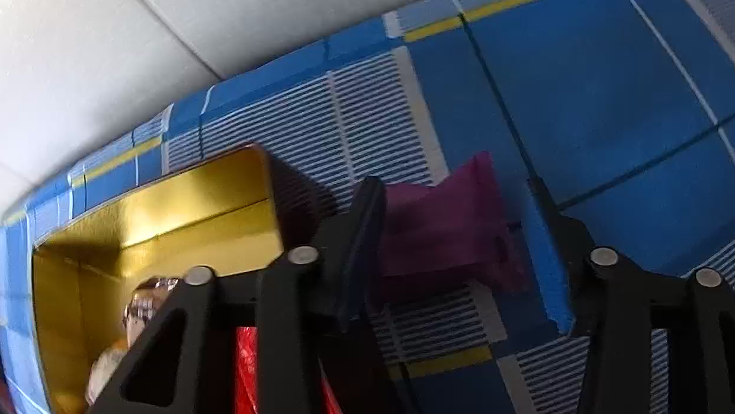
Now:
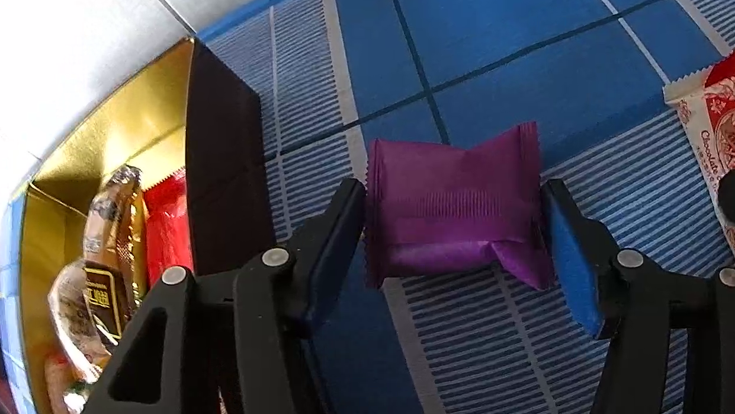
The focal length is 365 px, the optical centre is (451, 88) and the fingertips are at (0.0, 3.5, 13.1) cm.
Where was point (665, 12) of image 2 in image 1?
out of view
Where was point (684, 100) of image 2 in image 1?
out of view
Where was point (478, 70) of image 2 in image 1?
[602, 186]
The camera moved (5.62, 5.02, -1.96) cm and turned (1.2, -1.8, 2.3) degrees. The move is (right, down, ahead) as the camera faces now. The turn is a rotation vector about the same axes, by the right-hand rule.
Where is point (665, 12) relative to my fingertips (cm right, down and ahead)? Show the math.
Same point in image 1: out of view, so can't triangulate
Depth ~ 15.4 cm
Right of the camera ~ 10.5 cm
Down from the camera ~ -3.7 cm
From the fingertips = (right, down, depth) - fingertips = (10.5, -3.7, 15.4) - (0.0, 3.5, 13.1) = (10.5, -7.2, 2.3) cm
Between the fingers? no
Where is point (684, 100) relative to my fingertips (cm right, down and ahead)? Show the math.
Same point in image 1: out of view, so can't triangulate
Depth ~ 12.2 cm
Right of the camera ~ 9.2 cm
Down from the camera ~ 0.5 cm
From the fingertips = (right, down, depth) - fingertips = (9.2, 0.5, 12.2) - (0.0, 3.5, 13.1) = (9.2, -3.0, -0.9) cm
Between the fingers? no
